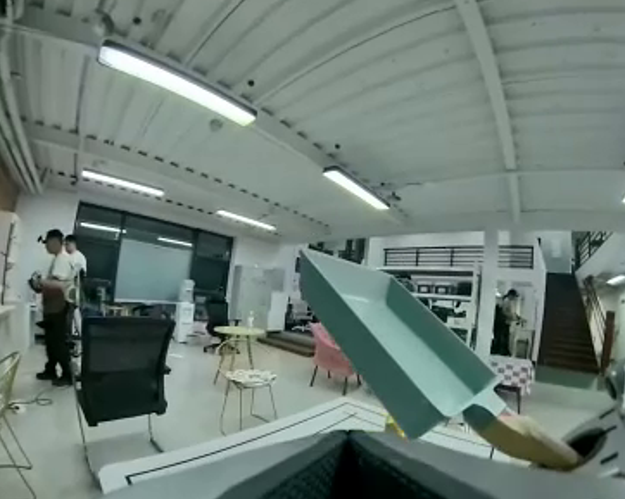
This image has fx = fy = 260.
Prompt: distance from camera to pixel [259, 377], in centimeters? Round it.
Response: 191 centimeters

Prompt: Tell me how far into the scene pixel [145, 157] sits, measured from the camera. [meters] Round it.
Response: 3.49 meters

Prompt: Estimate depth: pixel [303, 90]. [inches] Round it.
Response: 87 inches

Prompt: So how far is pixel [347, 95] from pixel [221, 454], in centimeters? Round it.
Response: 253 centimeters

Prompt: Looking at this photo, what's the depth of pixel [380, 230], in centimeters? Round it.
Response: 459 centimeters

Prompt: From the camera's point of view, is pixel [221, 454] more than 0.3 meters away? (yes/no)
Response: yes

